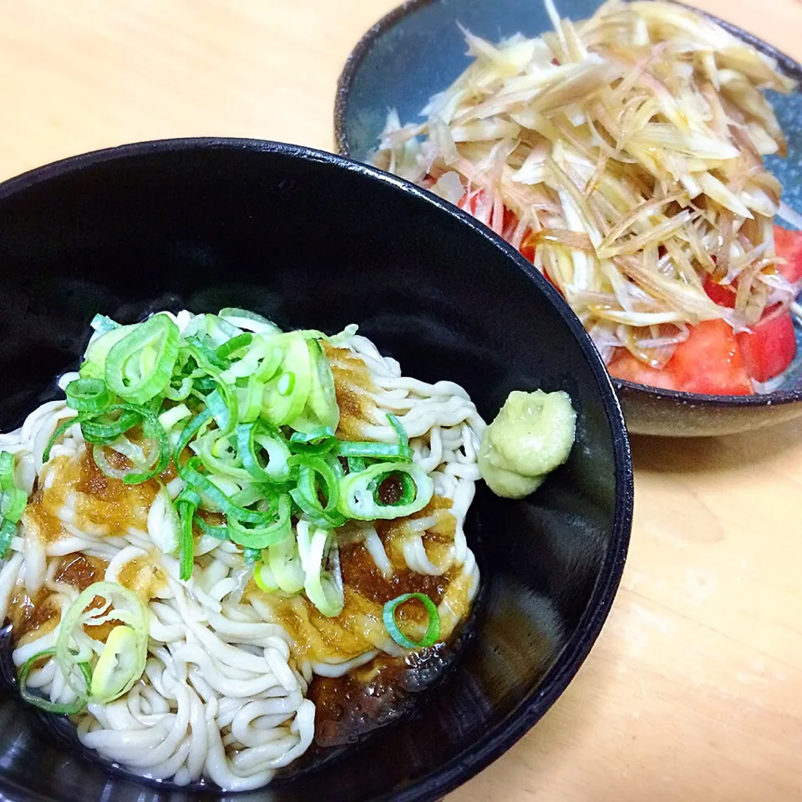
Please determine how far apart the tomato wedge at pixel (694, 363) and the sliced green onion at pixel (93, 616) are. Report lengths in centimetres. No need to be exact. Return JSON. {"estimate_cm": 19}
